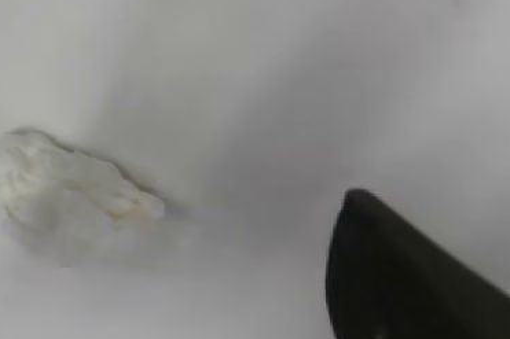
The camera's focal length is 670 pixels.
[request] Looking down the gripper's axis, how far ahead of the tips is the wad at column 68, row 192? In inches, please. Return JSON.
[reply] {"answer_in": 3}
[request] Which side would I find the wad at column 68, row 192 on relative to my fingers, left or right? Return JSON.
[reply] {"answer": "left"}
